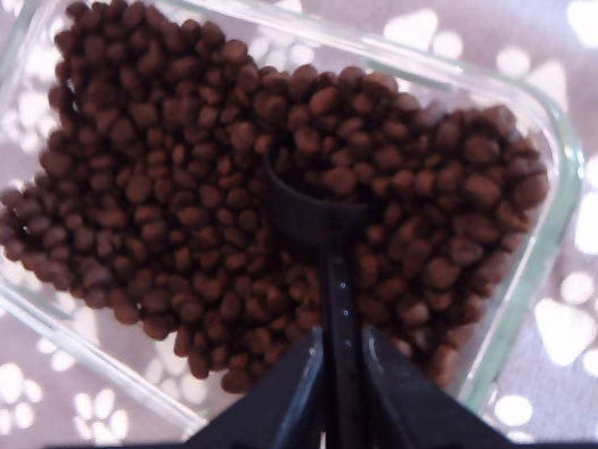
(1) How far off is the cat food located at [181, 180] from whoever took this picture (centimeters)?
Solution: Around 18.6 centimeters.
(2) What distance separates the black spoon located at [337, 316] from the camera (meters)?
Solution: 0.123 meters.
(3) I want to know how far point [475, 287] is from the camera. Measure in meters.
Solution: That's 0.131 meters.
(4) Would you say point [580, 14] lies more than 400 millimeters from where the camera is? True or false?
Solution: false
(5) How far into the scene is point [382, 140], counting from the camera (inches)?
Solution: Depth: 5.9 inches.
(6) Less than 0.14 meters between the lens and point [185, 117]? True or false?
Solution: false
